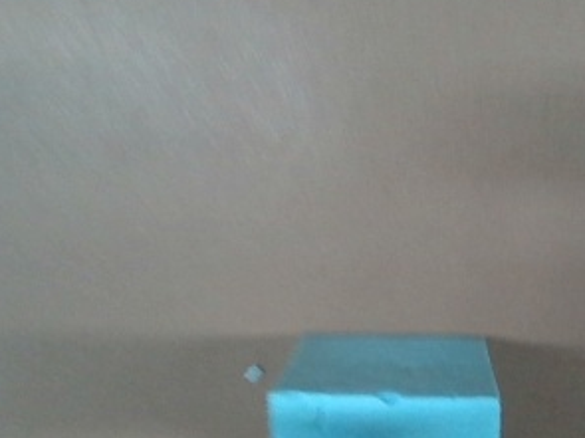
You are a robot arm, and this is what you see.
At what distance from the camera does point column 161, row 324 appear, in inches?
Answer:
10.7
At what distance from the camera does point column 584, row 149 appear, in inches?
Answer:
9.3
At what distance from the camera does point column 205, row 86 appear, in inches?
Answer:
10.1
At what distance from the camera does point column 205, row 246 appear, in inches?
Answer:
10.4
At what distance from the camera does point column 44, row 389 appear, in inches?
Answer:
11.1
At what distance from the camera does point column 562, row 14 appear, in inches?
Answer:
9.2
